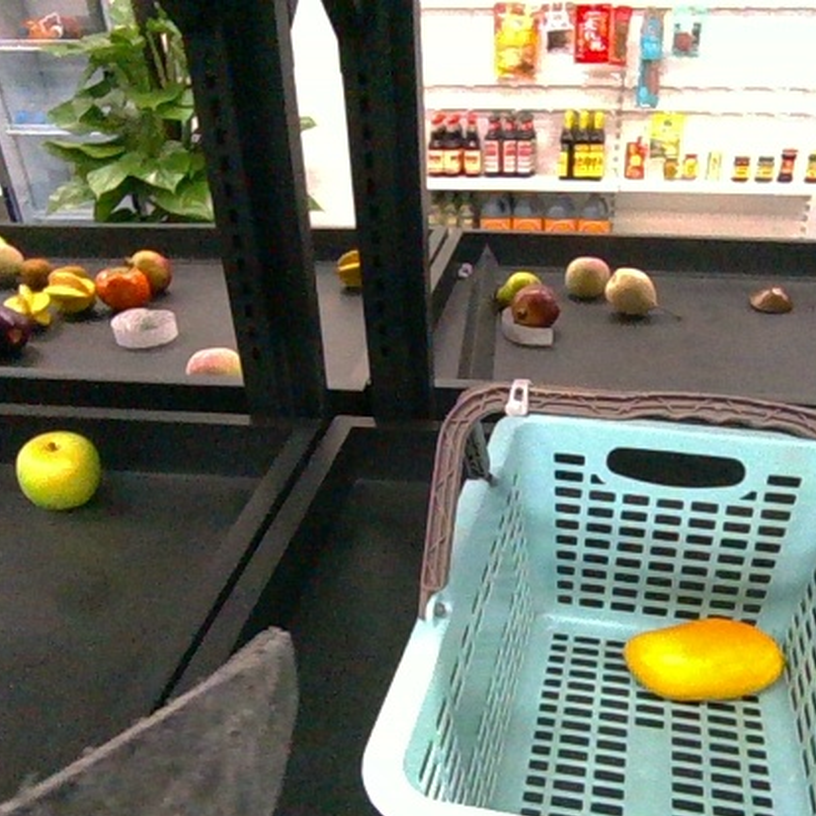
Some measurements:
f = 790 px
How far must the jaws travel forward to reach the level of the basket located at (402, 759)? I'd say 17.0 centimetres.
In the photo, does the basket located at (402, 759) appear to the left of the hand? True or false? True
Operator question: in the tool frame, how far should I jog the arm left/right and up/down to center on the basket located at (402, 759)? It's 4.8 centimetres left and 21.7 centimetres down.
